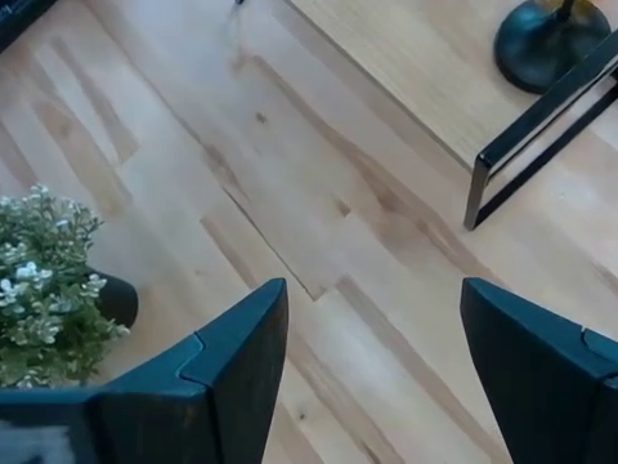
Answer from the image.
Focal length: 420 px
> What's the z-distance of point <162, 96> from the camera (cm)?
53.3
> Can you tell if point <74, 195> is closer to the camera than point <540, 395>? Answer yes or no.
no
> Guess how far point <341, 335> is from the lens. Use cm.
40.4
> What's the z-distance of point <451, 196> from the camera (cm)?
40.1
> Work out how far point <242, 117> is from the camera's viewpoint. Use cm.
49.2
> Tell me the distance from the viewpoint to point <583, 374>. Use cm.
5.9
